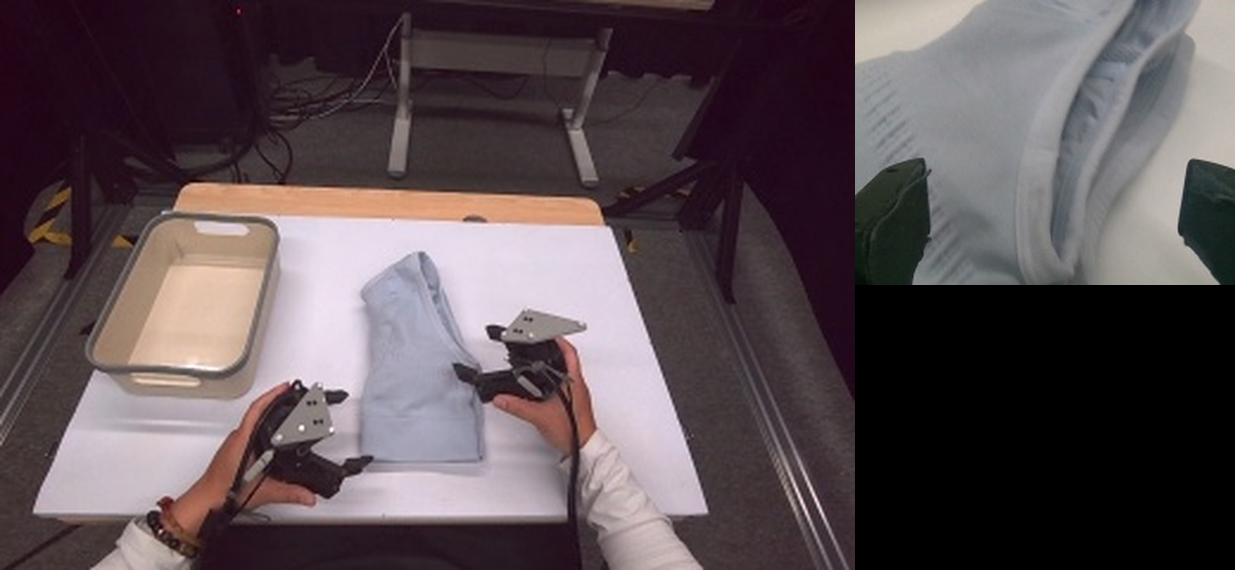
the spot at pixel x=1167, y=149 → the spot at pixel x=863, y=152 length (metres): 0.156
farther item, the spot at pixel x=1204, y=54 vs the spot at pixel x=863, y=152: spot at pixel x=1204, y=54
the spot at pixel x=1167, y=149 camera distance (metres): 0.201
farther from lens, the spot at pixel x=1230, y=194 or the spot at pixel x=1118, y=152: spot at pixel x=1118, y=152
